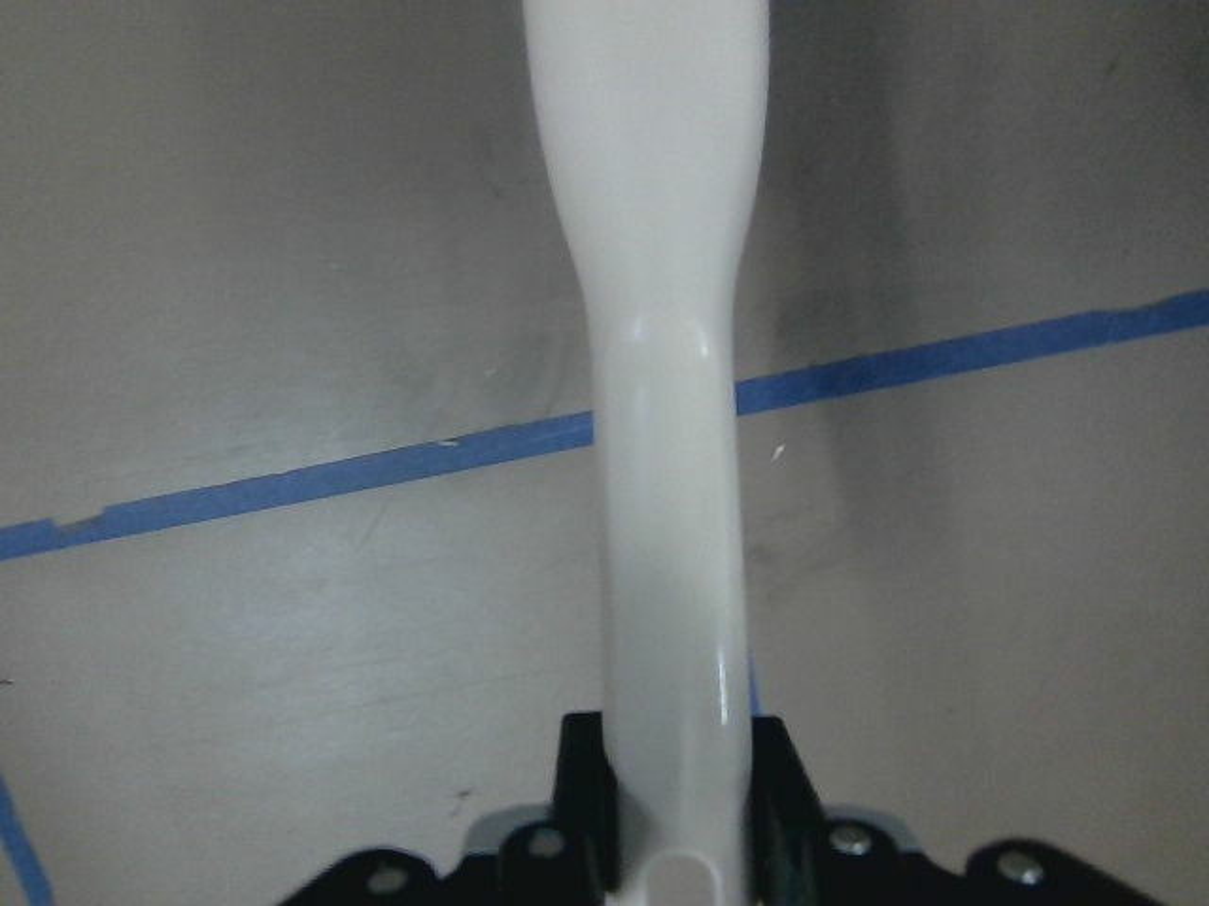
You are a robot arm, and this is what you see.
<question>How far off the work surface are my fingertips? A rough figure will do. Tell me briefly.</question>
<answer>The fingertips are 4 in off the work surface.</answer>
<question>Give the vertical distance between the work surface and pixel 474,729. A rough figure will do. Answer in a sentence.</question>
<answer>Measured up from the work surface, pixel 474,729 is at 0 in.</answer>
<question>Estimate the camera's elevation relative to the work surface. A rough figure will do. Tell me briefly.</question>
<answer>The lens's height over the work surface is 10 in.</answer>
